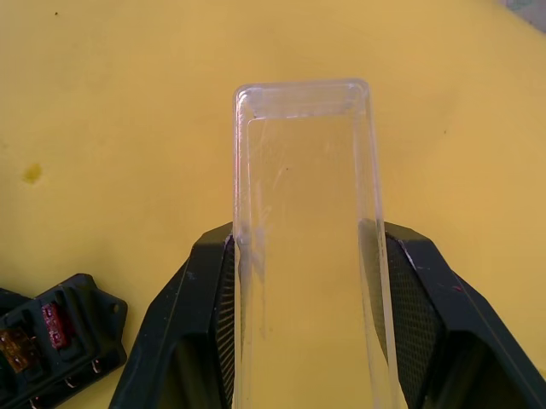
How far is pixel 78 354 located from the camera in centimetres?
14.0

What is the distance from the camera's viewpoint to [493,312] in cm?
6.0

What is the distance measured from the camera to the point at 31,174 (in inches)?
7.50

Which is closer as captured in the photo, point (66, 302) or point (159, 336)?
point (159, 336)

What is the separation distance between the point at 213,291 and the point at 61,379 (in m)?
0.123

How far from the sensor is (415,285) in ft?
0.219

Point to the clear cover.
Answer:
[303, 213]

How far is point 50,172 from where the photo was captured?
0.625ft

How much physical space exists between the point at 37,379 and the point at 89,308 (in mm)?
32

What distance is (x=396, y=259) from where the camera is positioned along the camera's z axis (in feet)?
0.250

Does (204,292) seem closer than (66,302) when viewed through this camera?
Yes

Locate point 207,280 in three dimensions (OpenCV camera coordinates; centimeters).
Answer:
(-1.3, 1.6, 6.7)

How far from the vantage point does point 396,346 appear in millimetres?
75

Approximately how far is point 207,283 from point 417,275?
0.042 meters

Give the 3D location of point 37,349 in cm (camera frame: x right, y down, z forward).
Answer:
(-10.0, 6.3, 14.1)

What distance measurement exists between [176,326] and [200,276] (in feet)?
0.038

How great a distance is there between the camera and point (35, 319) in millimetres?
145
